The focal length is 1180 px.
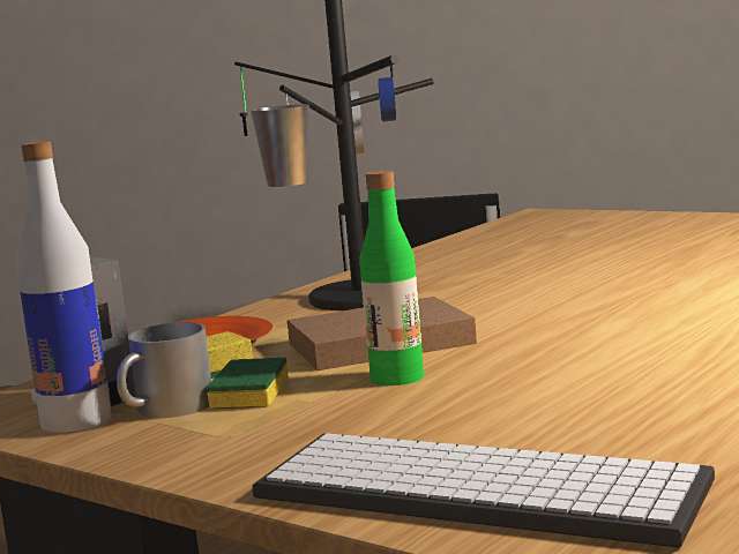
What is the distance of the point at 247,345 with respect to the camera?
1.40 metres

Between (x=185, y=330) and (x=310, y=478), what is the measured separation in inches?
14.33

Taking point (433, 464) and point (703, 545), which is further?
point (433, 464)

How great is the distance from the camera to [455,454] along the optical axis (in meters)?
1.02

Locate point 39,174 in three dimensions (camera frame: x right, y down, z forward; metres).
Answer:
(-0.337, -0.105, 1.195)

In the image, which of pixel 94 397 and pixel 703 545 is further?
pixel 94 397

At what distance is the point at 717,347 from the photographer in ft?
4.35

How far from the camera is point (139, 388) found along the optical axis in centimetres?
125.5

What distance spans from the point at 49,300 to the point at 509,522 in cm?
55.0

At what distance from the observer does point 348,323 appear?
144.4 centimetres

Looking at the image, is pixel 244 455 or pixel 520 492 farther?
pixel 244 455

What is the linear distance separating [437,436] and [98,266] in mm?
424

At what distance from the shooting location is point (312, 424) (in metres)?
1.19

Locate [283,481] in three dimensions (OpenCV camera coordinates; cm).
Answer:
(-7.3, 17.4, 100.1)

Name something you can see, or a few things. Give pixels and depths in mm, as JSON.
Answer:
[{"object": "cup", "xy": [283, 143], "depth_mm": 1508}, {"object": "bottle", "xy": [389, 290], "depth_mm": 1268}, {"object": "mug", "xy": [166, 369], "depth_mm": 1235}]

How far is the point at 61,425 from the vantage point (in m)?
1.23

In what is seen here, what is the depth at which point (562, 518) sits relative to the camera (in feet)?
2.90

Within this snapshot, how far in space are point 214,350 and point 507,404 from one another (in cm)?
37.0
